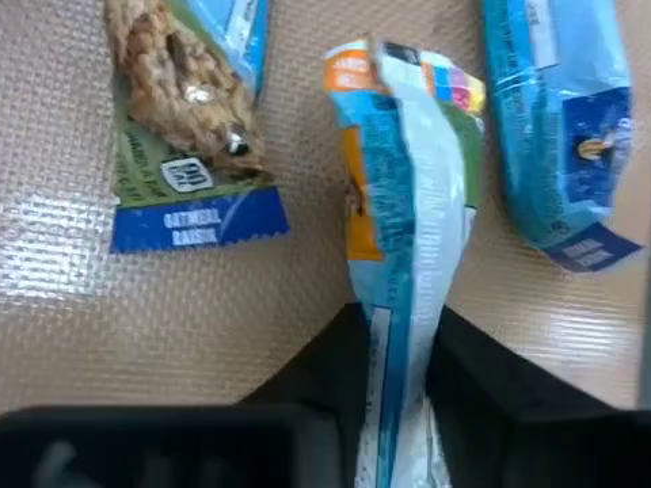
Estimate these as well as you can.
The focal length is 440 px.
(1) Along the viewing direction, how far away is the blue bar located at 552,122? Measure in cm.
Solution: 10.2 centimetres
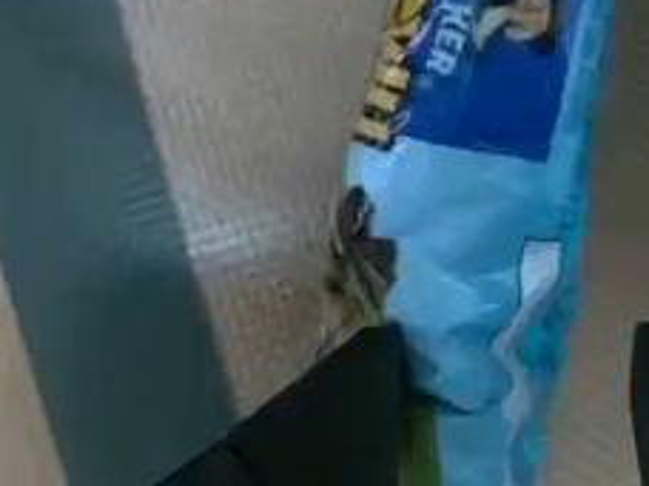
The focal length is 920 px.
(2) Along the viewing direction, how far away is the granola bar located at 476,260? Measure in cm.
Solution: 9.9 centimetres
